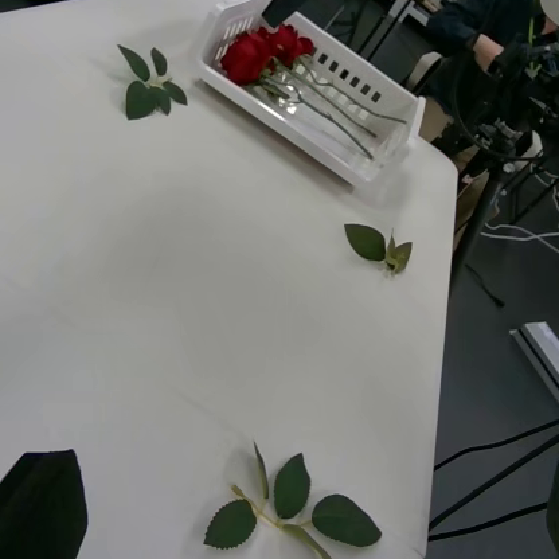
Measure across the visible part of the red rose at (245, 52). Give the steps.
True span ≈ 7.0 cm
Edges: (234, 40), (263, 70)
Span in pixels = √((263 − 234)² + (70 − 40)²) = 42 px
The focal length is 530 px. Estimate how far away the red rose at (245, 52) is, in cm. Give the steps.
Depth = focal length × true span / span in pixels = 530 × 7.0 / 42 = 88.3 cm
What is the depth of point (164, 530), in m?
0.366
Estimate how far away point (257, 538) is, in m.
0.395
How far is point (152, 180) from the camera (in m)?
0.620
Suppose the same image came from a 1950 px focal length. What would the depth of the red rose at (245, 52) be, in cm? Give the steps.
Depth = focal length × true span / span in pixels = 1950 × 7.0 / 42 = 325.0 cm
